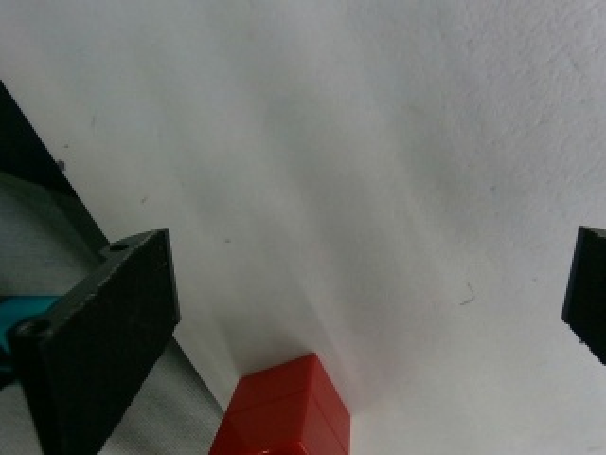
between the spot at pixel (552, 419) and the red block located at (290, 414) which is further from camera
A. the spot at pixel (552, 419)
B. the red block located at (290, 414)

A.

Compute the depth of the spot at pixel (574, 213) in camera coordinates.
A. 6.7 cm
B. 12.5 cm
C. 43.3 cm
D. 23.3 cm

B.

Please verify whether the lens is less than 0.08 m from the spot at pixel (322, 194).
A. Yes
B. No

B.

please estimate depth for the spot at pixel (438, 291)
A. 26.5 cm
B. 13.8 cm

B.

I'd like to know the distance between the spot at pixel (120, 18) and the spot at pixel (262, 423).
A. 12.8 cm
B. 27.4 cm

A.

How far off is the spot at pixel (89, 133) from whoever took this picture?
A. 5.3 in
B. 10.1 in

A.

